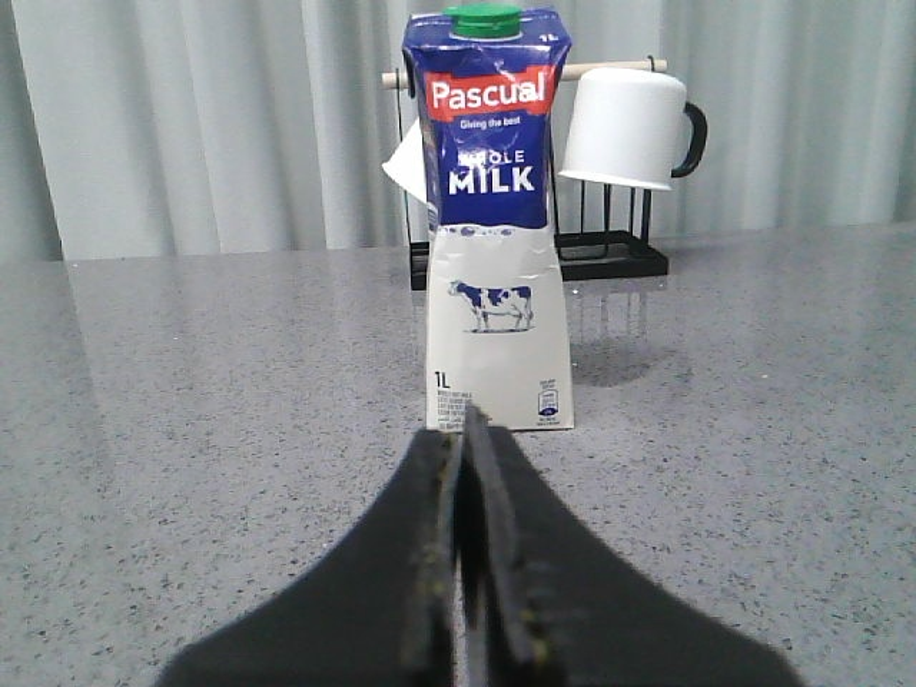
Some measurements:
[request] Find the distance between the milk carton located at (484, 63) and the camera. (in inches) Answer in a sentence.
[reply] From the viewpoint of this photo, the milk carton located at (484, 63) is 12 inches away.
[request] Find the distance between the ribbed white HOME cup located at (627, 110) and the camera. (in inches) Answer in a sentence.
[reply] From the viewpoint of this photo, the ribbed white HOME cup located at (627, 110) is 21 inches away.
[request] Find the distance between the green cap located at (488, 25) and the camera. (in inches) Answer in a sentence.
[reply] From the viewpoint of this photo, the green cap located at (488, 25) is 12 inches away.
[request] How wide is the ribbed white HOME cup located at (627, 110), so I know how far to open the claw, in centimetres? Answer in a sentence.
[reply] The real-world width of the ribbed white HOME cup located at (627, 110) is close to 9 centimetres.
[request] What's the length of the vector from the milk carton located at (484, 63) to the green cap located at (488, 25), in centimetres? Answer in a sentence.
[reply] The direct distance between the milk carton located at (484, 63) and the green cap located at (488, 25) works out to 2 centimetres.
